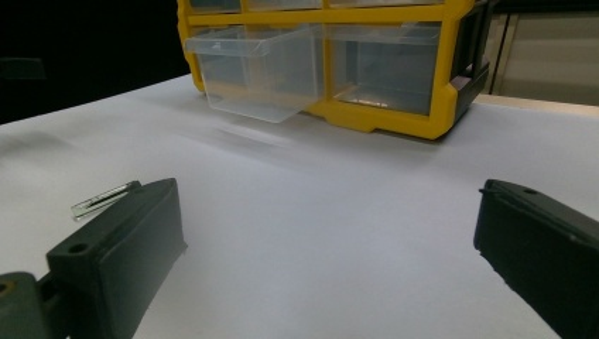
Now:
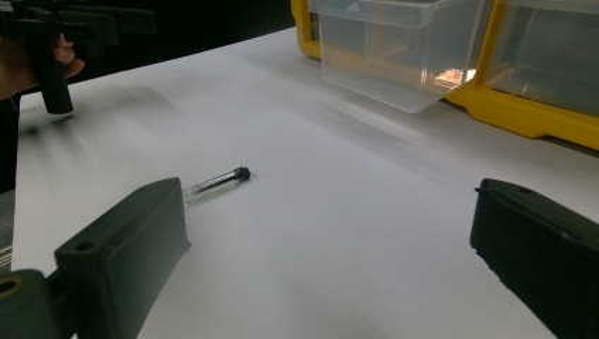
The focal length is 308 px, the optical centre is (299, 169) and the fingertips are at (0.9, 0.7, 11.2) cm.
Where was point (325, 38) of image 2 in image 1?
[210, 75]
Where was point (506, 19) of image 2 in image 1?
[337, 50]
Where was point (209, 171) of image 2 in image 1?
[103, 190]
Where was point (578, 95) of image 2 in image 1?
[392, 98]
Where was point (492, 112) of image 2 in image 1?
[341, 117]
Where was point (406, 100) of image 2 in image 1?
[272, 114]
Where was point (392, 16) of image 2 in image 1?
[242, 49]
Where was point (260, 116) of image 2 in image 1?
[155, 144]
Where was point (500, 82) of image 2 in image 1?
[345, 96]
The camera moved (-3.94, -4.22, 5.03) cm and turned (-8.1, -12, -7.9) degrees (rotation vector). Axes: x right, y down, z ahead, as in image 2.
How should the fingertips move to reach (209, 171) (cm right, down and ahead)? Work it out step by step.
In image 1: (103, 190)
Lens distortion: small
Corrected for the turn = (103, 190) rotated by (8.1, 12, 7.9) degrees = (185, 126)
Parallax in y = 126 - 171 = -45 px
Pixels from centre = 126 - 169 = -43 px
Depth = (focal length * move down - pixels from centre * move ahead) / parallax = (308 * (-4.22) - (-43) * 5.03) / (-45) = (-1299.76 - (-216.29)) / (-45) = -1083.47 / (-45) = 24.1 cm
Right of the camera = (x - centre x) * depth / focal length = (209 - 299) * 24.1 / 308 = -7.0 cm
Down from the camera = (y - centre y) * depth / focal length = (171 - 169) * 24.1 / 308 = 0.2 cm
Offset = (right, down, depth) - fingertips = (-7.0, 0.2, 24.1) - (0.9, 0.7, 11.2) = (-7.9, -0.5, 12.9) cm
Is that point where the fingertips would close? no
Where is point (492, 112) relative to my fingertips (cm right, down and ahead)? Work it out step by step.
In image 1: (341, 117)
Lens distortion: small
Corrected for the turn = (341, 117) rotated by (8.1, 12, 7.9) degrees = (423, 78)
Parallax in x = 423 - 492 = -69 px
Pixels from centre = 423 - 299 = 124 px
Depth = (focal length * move right - pixels from centre * move ahead) / parallax = (308 * (-3.94) - 124 * 5.03) / (-69) = (-1213.52 - 623.72) / (-69) = -1837.24 / (-69) = 26.6 cm
Right of the camera: about 16.9 cm
Down from the camera: about -4.9 cm
Offset = (right, down, depth) - fingertips = (16.9, -4.9, 26.6) - (0.9, 0.7, 11.2) = (16.0, -5.6, 15.4) cm
Is that point where the fingertips would close? no
